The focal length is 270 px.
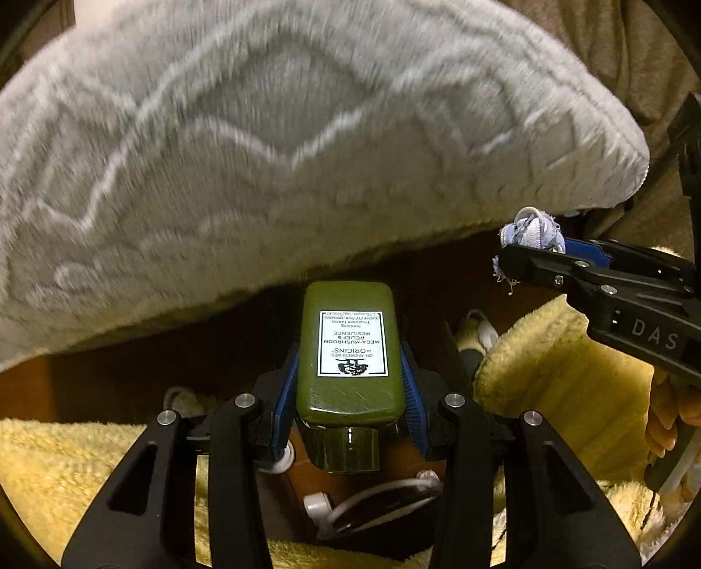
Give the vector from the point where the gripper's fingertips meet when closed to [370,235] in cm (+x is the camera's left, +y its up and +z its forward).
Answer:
(-1.2, 6.3, 3.5)

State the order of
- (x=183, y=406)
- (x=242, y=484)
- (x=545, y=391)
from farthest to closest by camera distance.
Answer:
1. (x=183, y=406)
2. (x=545, y=391)
3. (x=242, y=484)

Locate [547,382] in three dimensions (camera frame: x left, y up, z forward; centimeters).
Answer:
(-20.5, -10.5, 21.3)

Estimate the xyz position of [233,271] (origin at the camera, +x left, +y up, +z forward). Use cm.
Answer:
(6.4, 0.6, 13.7)

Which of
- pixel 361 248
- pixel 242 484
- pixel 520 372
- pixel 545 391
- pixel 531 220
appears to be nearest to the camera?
pixel 242 484

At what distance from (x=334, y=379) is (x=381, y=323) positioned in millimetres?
31

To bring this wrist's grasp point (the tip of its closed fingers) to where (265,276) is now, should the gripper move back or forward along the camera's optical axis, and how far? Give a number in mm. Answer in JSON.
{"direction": "forward", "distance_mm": 24}

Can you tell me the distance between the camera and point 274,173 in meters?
0.100

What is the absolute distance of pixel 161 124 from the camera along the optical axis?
0.065 meters

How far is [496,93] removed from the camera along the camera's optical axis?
0.100 m

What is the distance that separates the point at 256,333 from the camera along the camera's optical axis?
43.1cm

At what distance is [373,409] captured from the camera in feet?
0.281

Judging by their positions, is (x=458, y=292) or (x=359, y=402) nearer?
(x=359, y=402)

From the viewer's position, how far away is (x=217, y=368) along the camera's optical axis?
39.8 cm

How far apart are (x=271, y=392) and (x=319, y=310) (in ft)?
0.133

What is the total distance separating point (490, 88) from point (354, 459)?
6.97 inches

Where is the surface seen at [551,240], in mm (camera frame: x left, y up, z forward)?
(-110, 23, 117)

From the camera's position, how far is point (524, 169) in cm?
15.4

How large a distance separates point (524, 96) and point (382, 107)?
0.321ft

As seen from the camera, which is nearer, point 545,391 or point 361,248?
point 361,248

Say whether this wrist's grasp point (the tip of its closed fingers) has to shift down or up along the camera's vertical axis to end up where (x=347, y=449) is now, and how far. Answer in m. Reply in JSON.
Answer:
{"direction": "down", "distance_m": 0.024}

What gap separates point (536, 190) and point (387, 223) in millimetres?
150

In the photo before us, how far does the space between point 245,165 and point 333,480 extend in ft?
1.583

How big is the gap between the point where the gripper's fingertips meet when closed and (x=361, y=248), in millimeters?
72

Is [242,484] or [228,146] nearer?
[242,484]

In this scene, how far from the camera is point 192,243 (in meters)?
0.108

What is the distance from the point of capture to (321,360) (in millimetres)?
96
